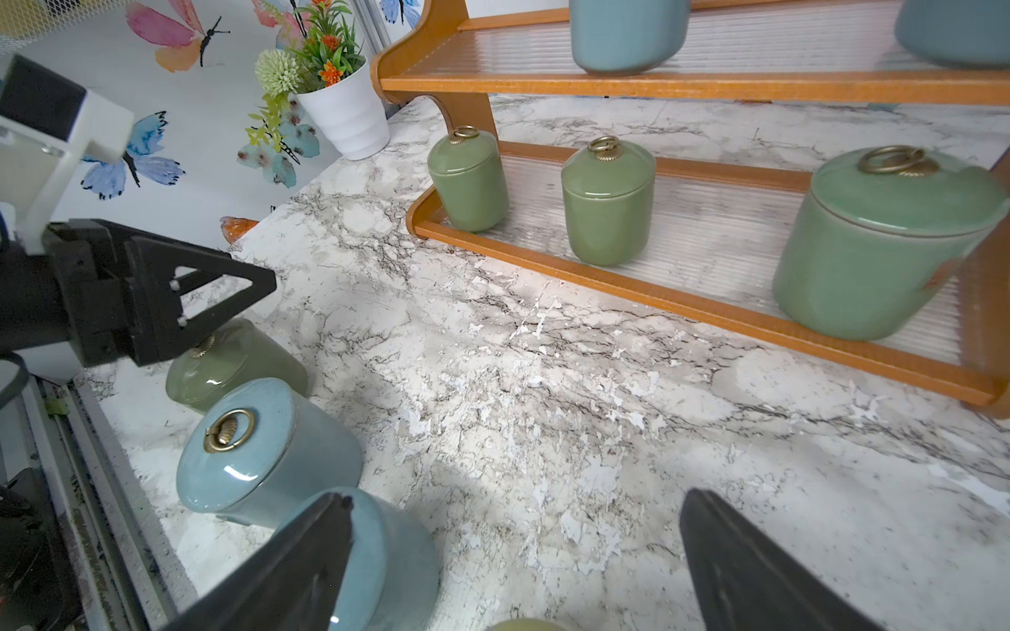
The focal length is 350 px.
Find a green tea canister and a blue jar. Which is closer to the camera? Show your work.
Green tea canister: at (464, 159), depth ≈ 33.9 cm
Blue jar: at (629, 33), depth ≈ 20.7 cm
Comparison: 20.7 < 33.9
Closer to the camera: blue jar
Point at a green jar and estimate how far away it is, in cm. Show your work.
Pixel: (608, 176)
Opposite edges: (563, 197), (652, 204)
Apparent span = √((652 − 563)² + (204 − 197)²) = 89 px
True span ≈ 7.0 cm
Distance from the camera = focal length × true span ÷ apparent span = 350 × 7.0 ÷ 89 = 27.5 cm
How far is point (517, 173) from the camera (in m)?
0.469
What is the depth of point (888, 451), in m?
0.210
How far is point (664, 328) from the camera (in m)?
0.293
